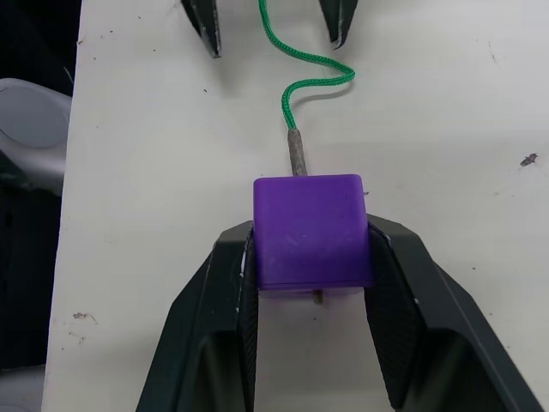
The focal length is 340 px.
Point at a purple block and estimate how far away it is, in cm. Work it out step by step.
Location: (310, 218)
Edge pixels: (254, 235), (366, 230)
Apparent span = √((366 - 254)² + (235 - 230)²) = 112 px
True span ≈ 2.8 cm
Depth = focal length · true span / apparent span = 340 · 2.8 / 112 = 8.5 cm
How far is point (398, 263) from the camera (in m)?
0.067
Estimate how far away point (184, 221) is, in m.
0.108
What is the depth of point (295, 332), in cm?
9.1
